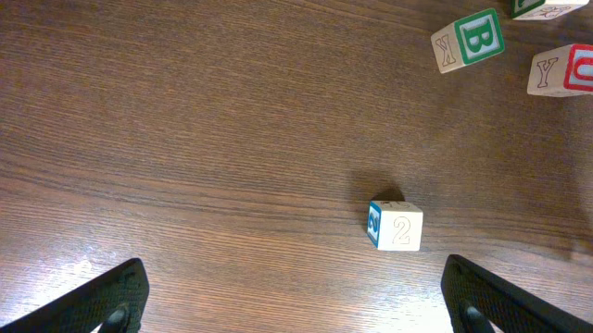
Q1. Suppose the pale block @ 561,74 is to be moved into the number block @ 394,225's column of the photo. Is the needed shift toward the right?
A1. no

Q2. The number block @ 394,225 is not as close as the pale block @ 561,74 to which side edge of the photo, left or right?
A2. right

